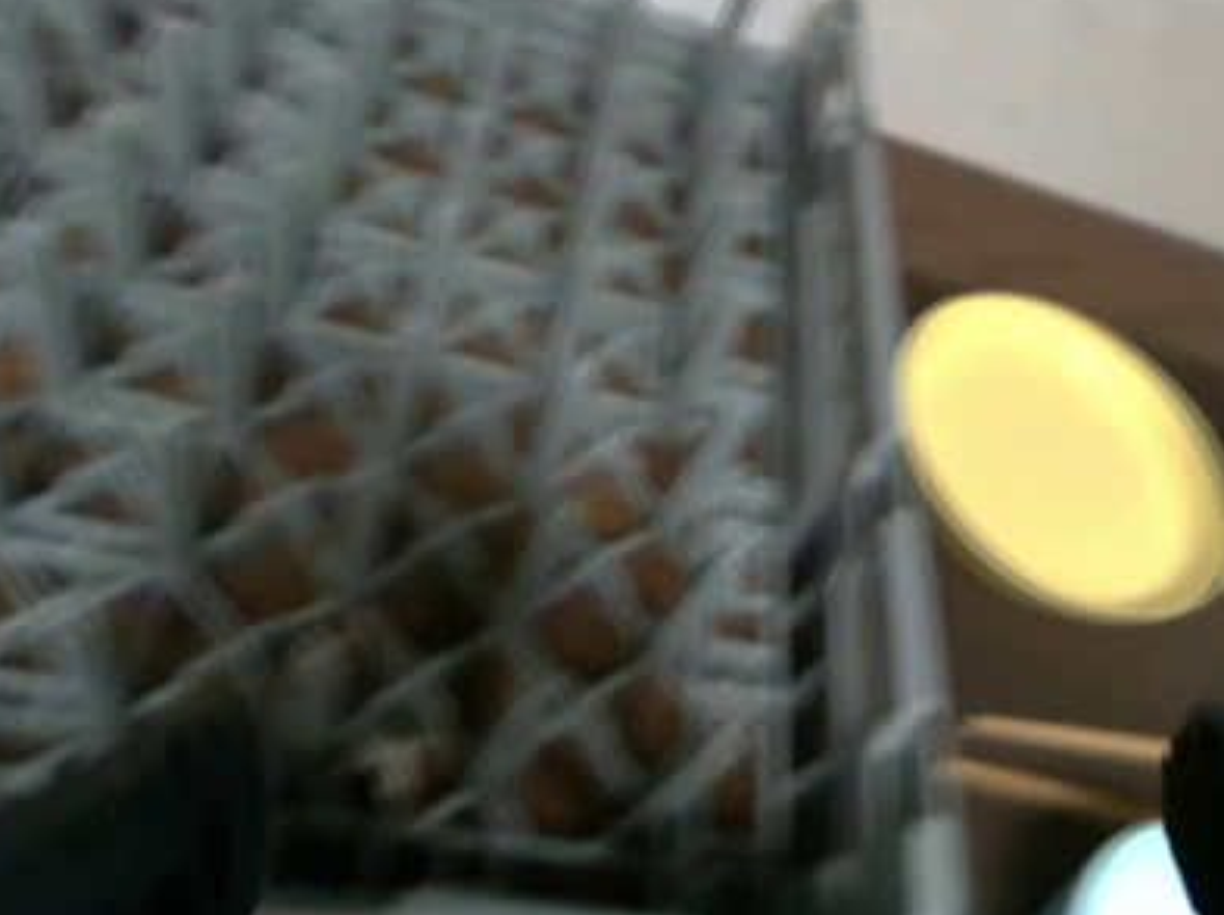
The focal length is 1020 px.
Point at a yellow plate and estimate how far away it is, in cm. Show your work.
Pixel: (1069, 465)
Edges: (919, 319), (1203, 603)
Apparent size = √((1203 − 919)² + (603 − 319)²) = 402 px
Real size ≈ 19.0 cm
Distance = focal length × real size ÷ apparent size = 1020 × 19.0 ÷ 402 = 48.2 cm
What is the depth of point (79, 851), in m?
0.069
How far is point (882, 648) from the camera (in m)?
0.299
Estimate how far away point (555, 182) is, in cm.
47.6
